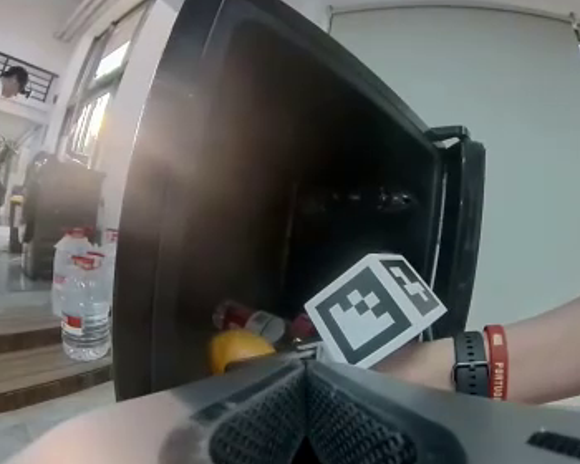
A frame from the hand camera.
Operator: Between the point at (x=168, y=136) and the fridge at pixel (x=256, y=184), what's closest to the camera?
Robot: the point at (x=168, y=136)
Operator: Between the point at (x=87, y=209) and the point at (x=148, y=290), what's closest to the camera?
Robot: the point at (x=148, y=290)
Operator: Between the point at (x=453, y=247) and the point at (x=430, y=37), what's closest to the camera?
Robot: the point at (x=453, y=247)
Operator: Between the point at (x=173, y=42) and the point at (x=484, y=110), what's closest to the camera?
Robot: the point at (x=173, y=42)
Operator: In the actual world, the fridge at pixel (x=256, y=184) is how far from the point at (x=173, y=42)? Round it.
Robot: around 39 cm
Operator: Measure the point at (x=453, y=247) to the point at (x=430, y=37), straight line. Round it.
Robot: around 184 cm
